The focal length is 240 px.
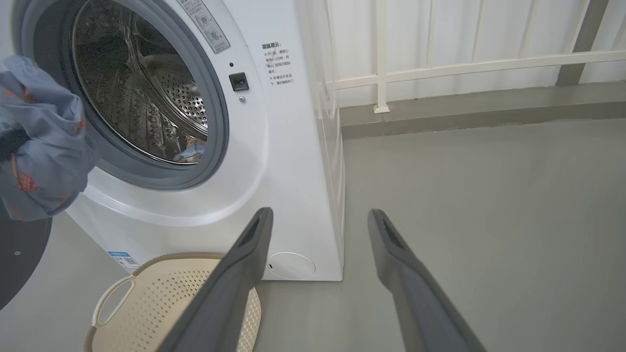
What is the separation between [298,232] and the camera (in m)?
0.43

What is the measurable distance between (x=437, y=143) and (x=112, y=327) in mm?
1086

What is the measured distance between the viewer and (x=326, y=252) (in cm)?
45.1

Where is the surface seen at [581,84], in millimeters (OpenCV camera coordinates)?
(1170, -400, 985)

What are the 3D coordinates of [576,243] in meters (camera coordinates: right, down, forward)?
(0.558, 0.145, 0.482)

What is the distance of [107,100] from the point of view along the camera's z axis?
0.48 m

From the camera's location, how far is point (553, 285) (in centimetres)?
42.5

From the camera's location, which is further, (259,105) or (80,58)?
(80,58)

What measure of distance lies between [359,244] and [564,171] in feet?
2.14

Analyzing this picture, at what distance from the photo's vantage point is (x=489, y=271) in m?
0.48

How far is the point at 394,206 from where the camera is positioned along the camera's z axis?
684 millimetres

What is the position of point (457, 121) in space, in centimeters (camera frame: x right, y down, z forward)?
(62.4, -23.5, 104.1)

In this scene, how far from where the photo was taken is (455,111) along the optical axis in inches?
39.89

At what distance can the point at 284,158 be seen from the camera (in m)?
0.34

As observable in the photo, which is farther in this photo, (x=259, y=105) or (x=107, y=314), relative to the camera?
(x=107, y=314)

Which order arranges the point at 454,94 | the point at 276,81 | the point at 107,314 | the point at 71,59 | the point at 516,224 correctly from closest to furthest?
1. the point at 276,81
2. the point at 71,59
3. the point at 107,314
4. the point at 516,224
5. the point at 454,94

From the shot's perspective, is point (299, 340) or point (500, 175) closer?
point (299, 340)

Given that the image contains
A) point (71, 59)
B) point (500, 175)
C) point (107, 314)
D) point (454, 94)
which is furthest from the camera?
point (454, 94)

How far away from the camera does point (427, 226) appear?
0.60 meters

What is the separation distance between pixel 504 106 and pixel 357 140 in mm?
624

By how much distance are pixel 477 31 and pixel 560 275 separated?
2.881 feet

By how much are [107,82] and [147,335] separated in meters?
0.54

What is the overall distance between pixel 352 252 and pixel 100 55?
2.230 ft
